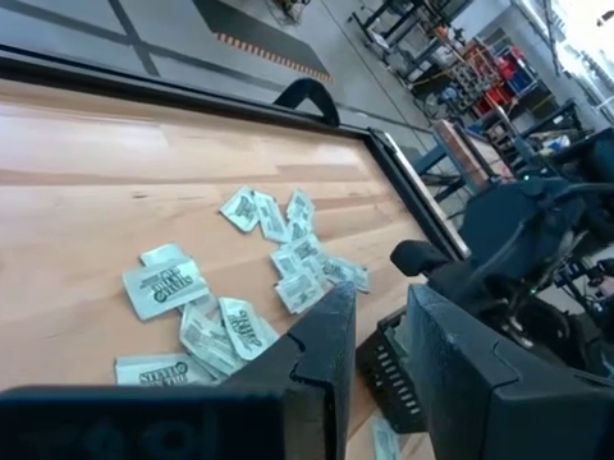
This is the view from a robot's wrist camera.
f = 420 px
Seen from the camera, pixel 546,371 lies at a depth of 6.1 cm.
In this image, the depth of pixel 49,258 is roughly 27.2 cm.
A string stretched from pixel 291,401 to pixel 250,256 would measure 35.8 cm.
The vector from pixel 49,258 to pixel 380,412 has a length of 30.3 cm.
